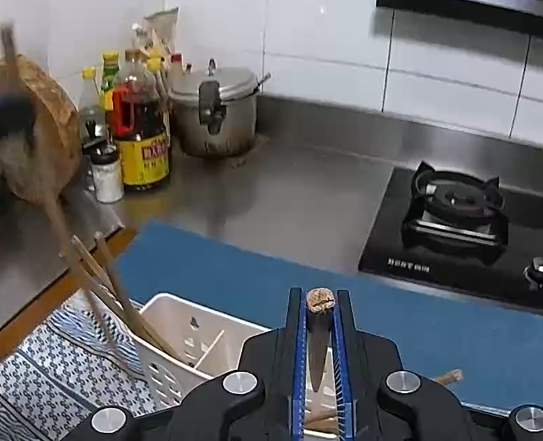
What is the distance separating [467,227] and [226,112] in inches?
22.53

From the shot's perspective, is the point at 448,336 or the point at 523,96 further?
the point at 523,96

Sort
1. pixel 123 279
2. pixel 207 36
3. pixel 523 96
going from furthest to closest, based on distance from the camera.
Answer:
pixel 207 36
pixel 523 96
pixel 123 279

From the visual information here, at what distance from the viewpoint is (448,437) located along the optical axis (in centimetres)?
6.2

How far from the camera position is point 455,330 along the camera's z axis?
0.498 meters

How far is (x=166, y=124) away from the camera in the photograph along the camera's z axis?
87.2cm

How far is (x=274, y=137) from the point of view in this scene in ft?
3.723

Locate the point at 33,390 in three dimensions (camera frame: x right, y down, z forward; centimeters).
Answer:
(-29.0, 20.5, 42.0)

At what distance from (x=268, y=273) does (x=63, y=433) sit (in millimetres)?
359

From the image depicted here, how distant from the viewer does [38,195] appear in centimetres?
79.1

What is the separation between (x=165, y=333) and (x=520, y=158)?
0.896 metres

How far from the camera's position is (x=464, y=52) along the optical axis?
84.5cm

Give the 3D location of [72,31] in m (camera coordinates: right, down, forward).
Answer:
(-0.469, -0.422, 0.819)

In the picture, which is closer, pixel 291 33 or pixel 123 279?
pixel 123 279

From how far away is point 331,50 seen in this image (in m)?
0.977

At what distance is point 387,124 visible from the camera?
989mm

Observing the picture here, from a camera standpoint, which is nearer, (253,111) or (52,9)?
(52,9)

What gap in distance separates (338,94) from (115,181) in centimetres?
58.3

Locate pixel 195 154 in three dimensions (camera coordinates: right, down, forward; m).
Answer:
(-0.185, -0.159, 1.007)

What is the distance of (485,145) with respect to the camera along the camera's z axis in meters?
0.908

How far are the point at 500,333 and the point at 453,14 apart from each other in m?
0.665

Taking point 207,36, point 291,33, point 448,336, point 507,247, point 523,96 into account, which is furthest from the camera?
point 207,36

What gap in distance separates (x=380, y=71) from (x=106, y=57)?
2.137 feet
